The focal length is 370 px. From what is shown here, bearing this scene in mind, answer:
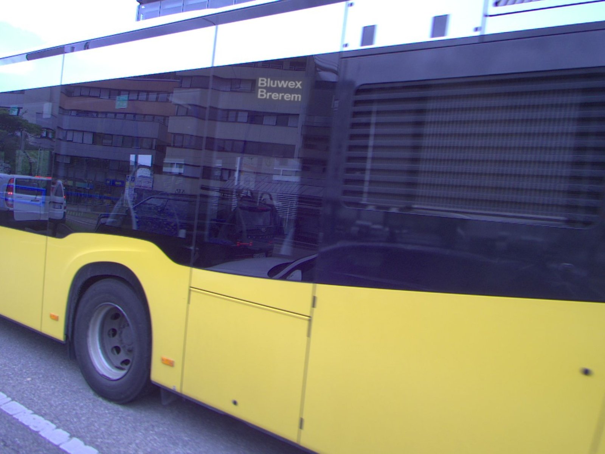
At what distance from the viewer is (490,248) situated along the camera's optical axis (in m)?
1.69

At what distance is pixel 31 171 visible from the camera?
262 inches

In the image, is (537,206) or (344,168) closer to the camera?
(537,206)

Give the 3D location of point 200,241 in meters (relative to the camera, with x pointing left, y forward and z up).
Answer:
(0.69, 2.50, -0.09)

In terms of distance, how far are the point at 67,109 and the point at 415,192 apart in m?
3.02

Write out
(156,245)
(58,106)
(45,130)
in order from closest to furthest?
1. (156,245)
2. (58,106)
3. (45,130)

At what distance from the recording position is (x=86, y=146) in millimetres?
6732

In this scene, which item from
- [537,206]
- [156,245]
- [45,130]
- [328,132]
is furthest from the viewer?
[45,130]

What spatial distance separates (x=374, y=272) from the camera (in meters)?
1.91

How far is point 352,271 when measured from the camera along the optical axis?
1894mm

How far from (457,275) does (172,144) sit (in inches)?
188

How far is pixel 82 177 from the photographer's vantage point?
6.76 meters

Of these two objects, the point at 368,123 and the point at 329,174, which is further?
the point at 368,123

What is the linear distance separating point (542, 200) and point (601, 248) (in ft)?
0.93

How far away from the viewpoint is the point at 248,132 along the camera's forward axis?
434cm

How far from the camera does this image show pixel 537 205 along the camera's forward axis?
1.71 m

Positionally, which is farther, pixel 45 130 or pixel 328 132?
pixel 45 130

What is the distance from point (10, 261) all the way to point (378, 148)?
3.58 meters

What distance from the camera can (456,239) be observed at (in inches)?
68.8

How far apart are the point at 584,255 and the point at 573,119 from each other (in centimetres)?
57

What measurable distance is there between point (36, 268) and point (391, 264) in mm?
3196

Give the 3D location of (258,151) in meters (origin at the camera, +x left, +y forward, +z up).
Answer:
(0.59, 4.99, 0.97)

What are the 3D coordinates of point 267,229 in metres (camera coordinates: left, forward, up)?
(0.43, 4.53, -0.03)
